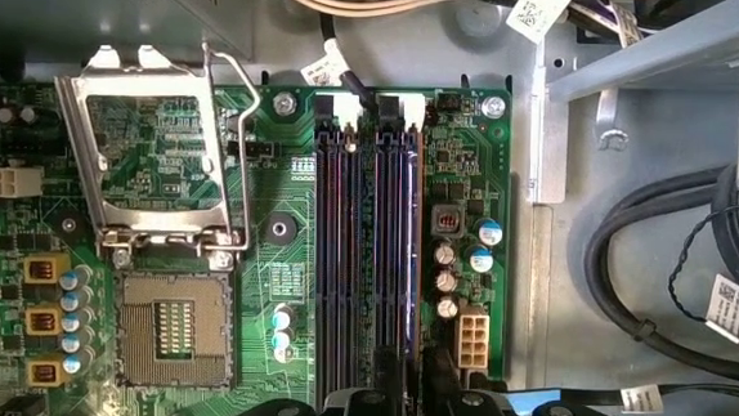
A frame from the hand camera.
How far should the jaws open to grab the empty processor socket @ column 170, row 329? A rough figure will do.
Around 4 cm.
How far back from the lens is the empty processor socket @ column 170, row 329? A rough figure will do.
Around 18 cm.
